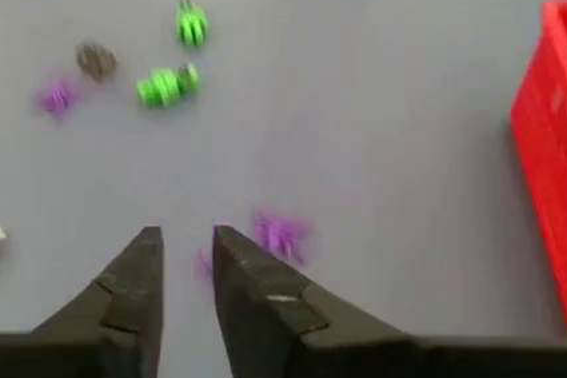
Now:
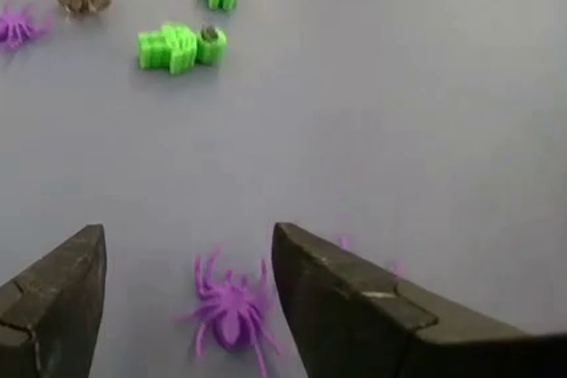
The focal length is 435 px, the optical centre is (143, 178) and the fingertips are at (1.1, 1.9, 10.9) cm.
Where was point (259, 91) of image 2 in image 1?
[228, 107]
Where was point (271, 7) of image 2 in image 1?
[233, 34]
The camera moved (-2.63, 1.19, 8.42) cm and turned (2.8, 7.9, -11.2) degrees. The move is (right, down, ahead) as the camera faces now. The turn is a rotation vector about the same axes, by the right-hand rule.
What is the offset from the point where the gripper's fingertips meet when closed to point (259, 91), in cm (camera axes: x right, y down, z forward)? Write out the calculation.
Match in image 1: (228, 107)
Lens distortion: small
With the camera's turn undone = (228, 107) rotated by (-2.8, -7.9, 11.2) degrees = (177, 141)
Disparity in x = 177 − 259 = -82 px
Pixels from centre = 177 − 143 = 34 px
Depth = (focal length × move right − pixels from centre × move ahead) ÷ disparity = (435 × (-2.63) − 34 × 8.42) ÷ (-82) = (-1144.05 − 286.28) ÷ (-82) = -1430.33 ÷ (-82) = 17.4 cm
Right of the camera = (x − centre x) × depth ÷ focal length = (259 − 143) × 17.4 ÷ 435 = 4.6 cm
Down from the camera = (y − centre y) × depth ÷ focal length = (91 − 178) × 17.4 ÷ 435 = -3.5 cm
Offset = (right, down, depth) − fingertips = (4.6, -3.5, 17.4) − (1.1, 1.9, 10.9) = (3.5, -5.4, 6.5) cm
If I closed now, would that point be between the fingertips? no
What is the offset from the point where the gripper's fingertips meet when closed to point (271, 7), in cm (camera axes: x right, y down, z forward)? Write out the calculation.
Match in image 1: (233, 34)
Lens distortion: small
With the camera's turn undone = (233, 34) rotated by (-2.8, -7.9, 11.2) degrees = (194, 74)
Disparity in x = 194 − 271 = -77 px
Pixels from centre = 194 − 143 = 51 px
Depth = (focal length × move right − pixels from centre × move ahead) ÷ disparity = (435 × (-2.63) − 51 × 8.42) ÷ (-77) = (-1144.05 − 429.42) ÷ (-77) = -1573.47 ÷ (-77) = 20.4 cm
Right of the camera = (x − centre x) × depth ÷ focal length = (271 − 143) × 20.4 ÷ 435 = 6.0 cm
Down from the camera = (y − centre y) × depth ÷ focal length = (7 − 178) × 20.4 ÷ 435 = -8.0 cm
Offset = (right, down, depth) − fingertips = (6.0, -8.0, 20.4) − (1.1, 1.9, 10.9) = (4.9, -9.9, 9.5) cm
If I closed now, would that point be between the fingertips? no
